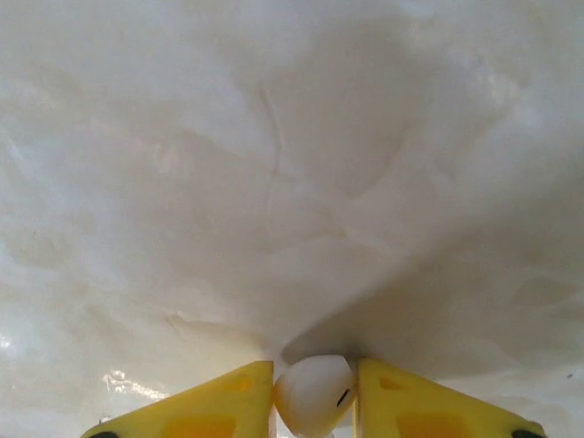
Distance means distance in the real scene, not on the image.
The direct distance between point 328,413 and point 537,35 works out to 6.9 cm.
Measured from the camera, point 397,329 is 8.4 cm away.
In this image, point 65,332 is behind point 443,431 by roughly 2.0 cm.
Of point 385,378 and point 537,35, the one sitting further away is point 385,378.
In this image, the depth of point 351,114 is roughly 6.0 cm.
Relative to the camera, point 328,413 sits at a depth of 8.2 cm.
